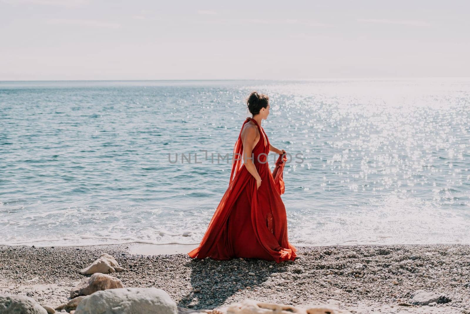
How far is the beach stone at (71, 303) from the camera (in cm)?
415.6
